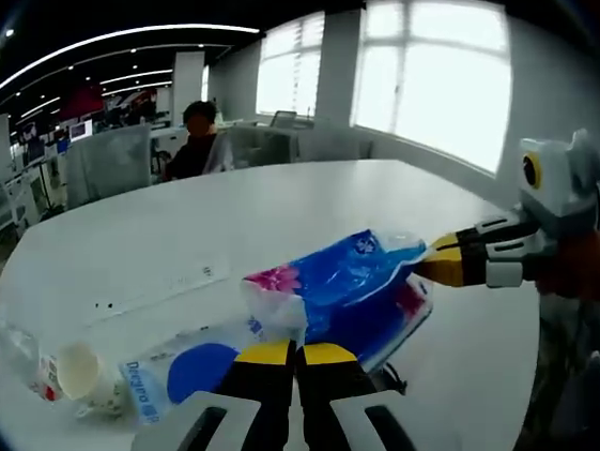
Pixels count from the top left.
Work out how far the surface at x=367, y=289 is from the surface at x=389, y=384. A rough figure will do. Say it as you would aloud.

Nineteen centimetres.

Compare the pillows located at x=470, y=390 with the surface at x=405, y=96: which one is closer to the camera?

Not visible.

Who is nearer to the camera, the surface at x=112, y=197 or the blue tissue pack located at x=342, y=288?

The blue tissue pack located at x=342, y=288.

